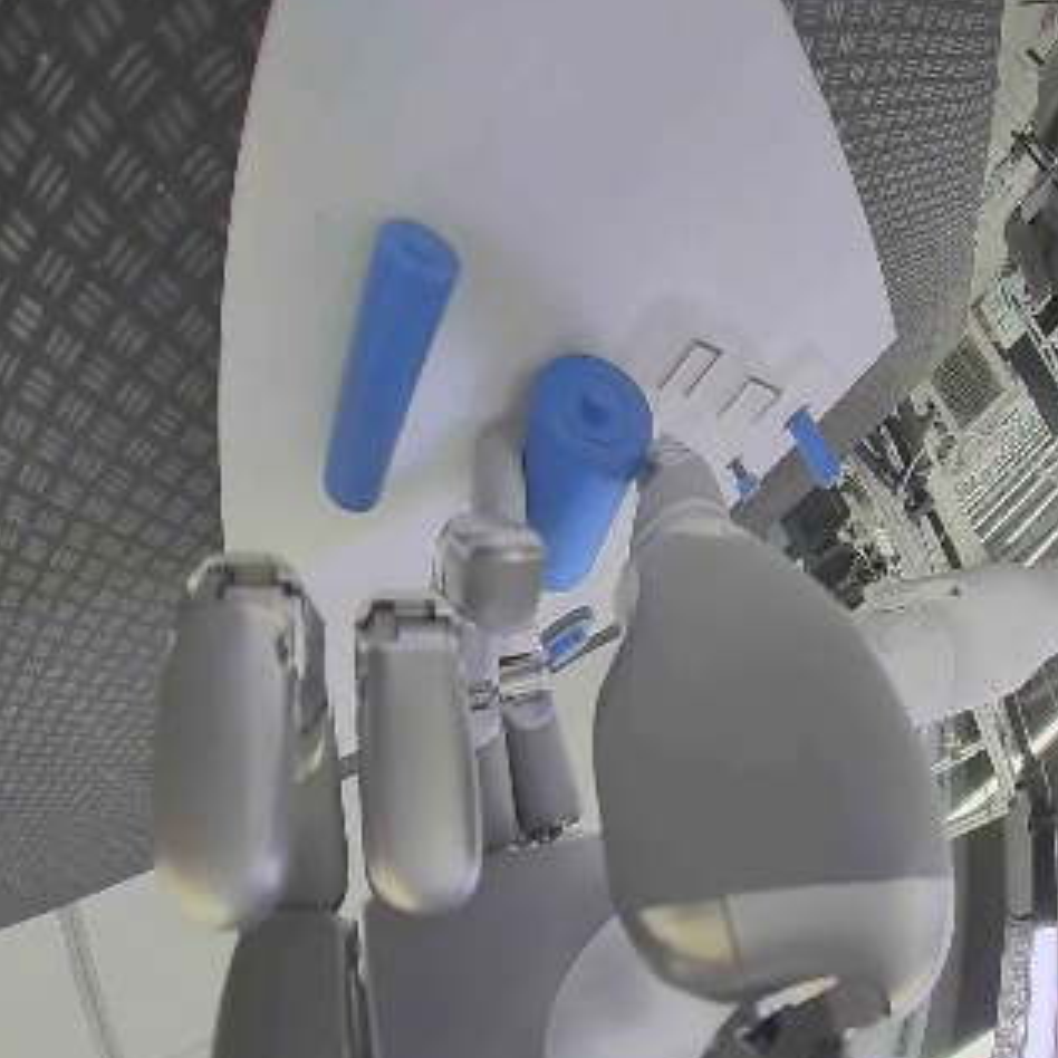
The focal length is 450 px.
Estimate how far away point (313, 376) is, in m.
0.08
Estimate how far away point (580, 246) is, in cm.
9.1
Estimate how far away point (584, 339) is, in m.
0.12
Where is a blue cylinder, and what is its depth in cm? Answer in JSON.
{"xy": [410, 279], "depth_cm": 6.1}
